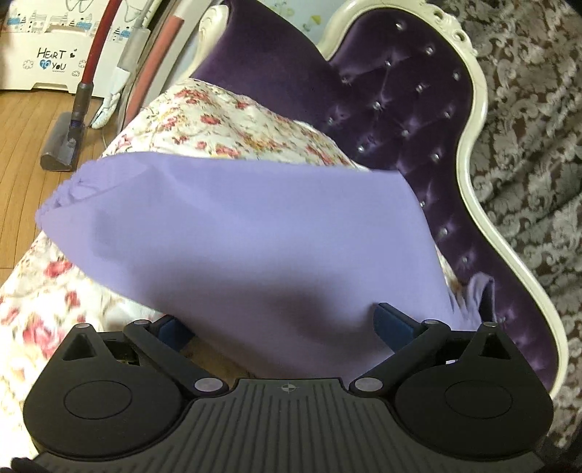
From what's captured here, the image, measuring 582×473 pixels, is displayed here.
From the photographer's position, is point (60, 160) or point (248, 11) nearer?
point (248, 11)

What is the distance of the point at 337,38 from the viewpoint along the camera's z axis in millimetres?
503

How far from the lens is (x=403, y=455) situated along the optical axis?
36 mm

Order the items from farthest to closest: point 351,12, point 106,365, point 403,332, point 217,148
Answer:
point 351,12, point 217,148, point 403,332, point 106,365

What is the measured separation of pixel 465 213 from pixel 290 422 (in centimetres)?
69.7

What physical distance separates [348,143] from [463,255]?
15.76 inches

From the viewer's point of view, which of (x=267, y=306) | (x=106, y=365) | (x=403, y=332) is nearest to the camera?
(x=106, y=365)

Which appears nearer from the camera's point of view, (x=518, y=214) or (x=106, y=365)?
(x=106, y=365)

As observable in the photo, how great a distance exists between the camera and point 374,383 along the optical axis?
0.06m

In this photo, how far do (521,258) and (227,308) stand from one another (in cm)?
74.6

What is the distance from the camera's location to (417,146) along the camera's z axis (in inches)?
23.21

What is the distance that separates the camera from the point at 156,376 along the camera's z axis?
0.194 feet

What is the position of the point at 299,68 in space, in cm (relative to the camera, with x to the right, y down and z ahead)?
(2.5, -34.7, 46.5)

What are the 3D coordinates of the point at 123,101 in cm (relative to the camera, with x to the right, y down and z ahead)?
(-54.4, -46.7, 69.4)

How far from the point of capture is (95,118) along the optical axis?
67.6 centimetres

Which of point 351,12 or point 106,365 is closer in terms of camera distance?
point 106,365

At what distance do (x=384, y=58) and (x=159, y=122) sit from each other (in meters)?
0.55

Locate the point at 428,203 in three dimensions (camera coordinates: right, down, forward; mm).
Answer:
(349, -96, 605)

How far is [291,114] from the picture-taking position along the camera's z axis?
50.8 centimetres

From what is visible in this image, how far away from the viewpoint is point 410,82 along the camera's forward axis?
53.2cm

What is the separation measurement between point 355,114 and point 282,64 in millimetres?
236

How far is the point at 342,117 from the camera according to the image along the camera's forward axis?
600 mm

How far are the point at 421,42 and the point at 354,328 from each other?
71.9 cm
